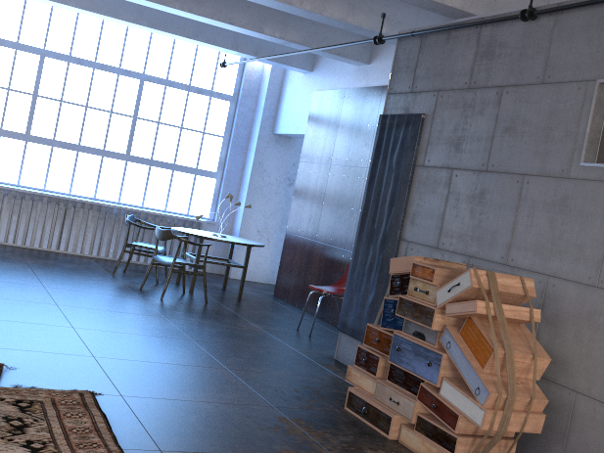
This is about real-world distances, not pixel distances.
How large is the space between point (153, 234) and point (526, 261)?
8.86m

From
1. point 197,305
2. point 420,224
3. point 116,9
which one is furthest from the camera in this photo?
point 116,9

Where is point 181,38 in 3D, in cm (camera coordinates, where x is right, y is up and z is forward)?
(-174, 273, 1276)

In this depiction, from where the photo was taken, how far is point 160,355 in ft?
24.3

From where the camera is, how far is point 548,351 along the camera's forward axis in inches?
230

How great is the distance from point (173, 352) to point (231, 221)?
730 cm

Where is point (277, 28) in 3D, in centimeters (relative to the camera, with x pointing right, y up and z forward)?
(-31, 251, 1105)

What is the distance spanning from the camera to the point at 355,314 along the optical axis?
8.44 m

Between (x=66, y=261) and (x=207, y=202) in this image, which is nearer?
(x=66, y=261)

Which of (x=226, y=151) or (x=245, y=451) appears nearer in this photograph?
(x=245, y=451)

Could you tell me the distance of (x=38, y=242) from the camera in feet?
44.2

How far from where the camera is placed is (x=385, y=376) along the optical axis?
6.61 meters

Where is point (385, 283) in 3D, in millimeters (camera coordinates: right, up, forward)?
(775, -527, 8015)

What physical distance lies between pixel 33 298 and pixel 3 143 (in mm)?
5152

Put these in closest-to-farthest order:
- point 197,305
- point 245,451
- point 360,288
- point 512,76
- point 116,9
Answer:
point 245,451
point 512,76
point 360,288
point 197,305
point 116,9

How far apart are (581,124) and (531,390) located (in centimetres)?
189

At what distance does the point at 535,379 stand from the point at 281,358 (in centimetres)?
337

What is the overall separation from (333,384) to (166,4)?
5.34m

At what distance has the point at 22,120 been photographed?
44.4 feet

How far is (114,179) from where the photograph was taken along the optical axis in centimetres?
1415

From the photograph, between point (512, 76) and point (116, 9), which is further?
point (116, 9)

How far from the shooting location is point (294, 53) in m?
11.0

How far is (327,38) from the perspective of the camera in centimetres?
1132
